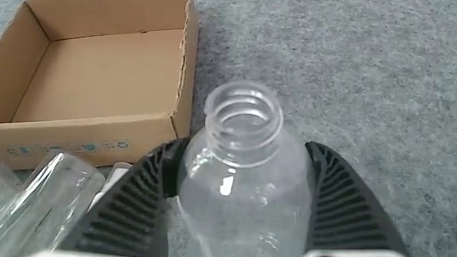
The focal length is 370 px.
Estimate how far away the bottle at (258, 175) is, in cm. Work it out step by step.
Physical span ≈ 4.1 cm
Edges: (178, 175), (312, 175)
Apparent span = 312 - 178 = 134 px
Depth = focal length × physical span / apparent span = 370 × 4.1 / 134 = 11.3 cm
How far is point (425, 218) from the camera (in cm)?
22.9
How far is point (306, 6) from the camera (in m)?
0.387
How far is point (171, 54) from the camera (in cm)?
34.9
